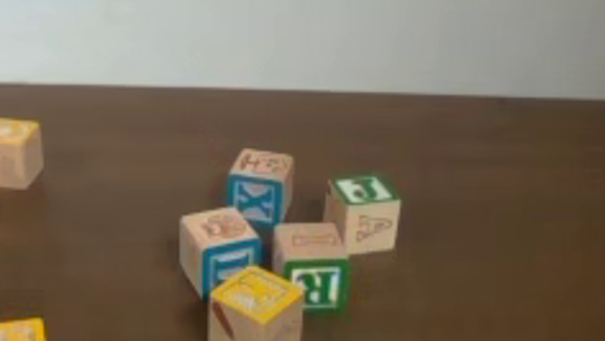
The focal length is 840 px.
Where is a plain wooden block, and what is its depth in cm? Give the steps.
Location: (11, 137)
Endpoints: (8, 119), (8, 188)
Size in the image = 188 - 119 = 69 px
Actual size ≈ 4.3 cm
Depth = focal length · actual size / size in the image = 840 · 4.3 / 69 = 52.3 cm
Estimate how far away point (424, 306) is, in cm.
40.5
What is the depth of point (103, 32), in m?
0.626
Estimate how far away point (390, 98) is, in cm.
63.1
